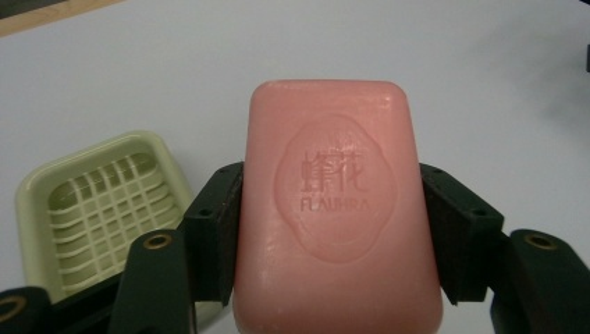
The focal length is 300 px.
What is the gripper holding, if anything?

A pink bar of soap

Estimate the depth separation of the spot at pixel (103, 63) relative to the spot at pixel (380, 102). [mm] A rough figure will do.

~191 mm

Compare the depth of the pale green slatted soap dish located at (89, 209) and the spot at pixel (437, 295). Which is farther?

the pale green slatted soap dish located at (89, 209)

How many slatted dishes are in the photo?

There is one slatted dish.

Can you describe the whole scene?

A black gripper holds a pink bar of soap with an oval emblem and lettering pressed into it. Behind it, on a plain whitish surface, sits an empty pale green dish with a slatted bottom.

